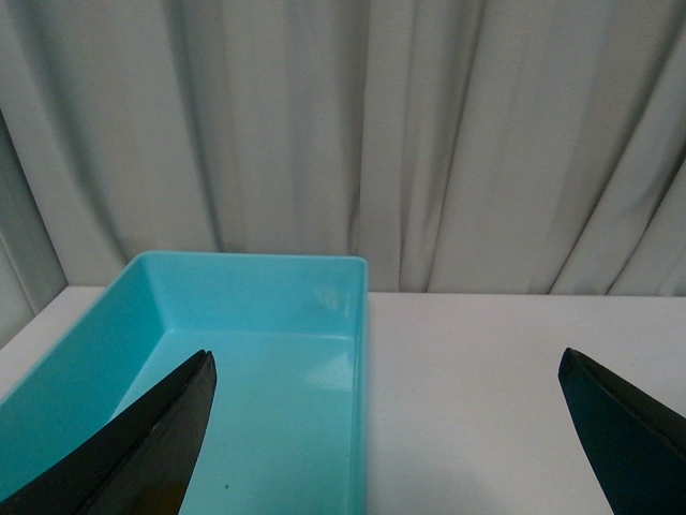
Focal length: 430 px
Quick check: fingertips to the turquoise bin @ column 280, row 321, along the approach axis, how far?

304 mm.

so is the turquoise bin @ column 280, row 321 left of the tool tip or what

Yes.

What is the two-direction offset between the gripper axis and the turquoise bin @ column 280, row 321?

Left by 78 mm and down by 225 mm.

